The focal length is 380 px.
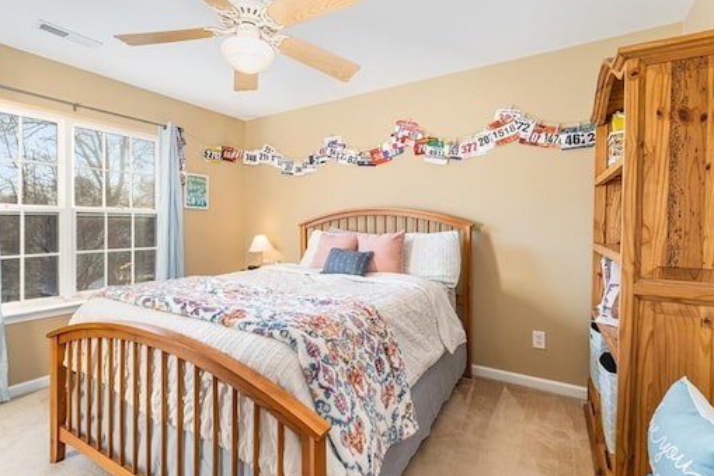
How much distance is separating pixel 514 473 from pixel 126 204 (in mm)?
3504

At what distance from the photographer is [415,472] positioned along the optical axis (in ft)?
6.29

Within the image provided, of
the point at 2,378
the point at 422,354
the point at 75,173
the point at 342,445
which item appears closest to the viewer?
the point at 342,445

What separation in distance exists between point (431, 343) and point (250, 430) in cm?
123

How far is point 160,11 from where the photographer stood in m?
2.07

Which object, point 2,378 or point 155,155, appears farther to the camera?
point 155,155

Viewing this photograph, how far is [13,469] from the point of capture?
72.2 inches

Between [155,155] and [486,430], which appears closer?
[486,430]

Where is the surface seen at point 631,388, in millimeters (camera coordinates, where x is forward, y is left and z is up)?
(1463, -1000, -545)

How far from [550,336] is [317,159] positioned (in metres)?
2.54

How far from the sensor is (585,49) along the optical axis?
8.52 ft

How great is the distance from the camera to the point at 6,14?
2.08 meters

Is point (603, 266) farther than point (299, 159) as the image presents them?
No

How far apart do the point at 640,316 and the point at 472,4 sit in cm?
175

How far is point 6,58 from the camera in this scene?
8.11 feet

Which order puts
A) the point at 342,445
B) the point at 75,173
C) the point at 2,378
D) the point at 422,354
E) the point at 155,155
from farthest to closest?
the point at 155,155, the point at 75,173, the point at 2,378, the point at 422,354, the point at 342,445

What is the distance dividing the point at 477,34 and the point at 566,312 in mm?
1991

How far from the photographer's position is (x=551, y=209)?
2769mm

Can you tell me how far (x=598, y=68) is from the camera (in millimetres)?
2568

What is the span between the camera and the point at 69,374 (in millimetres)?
1845

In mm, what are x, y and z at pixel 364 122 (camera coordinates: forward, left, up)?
(3540, -58, 1090)

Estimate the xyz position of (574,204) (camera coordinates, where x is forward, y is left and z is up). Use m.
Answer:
(2.69, -1.50, 0.24)

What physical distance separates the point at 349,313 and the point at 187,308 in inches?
27.8
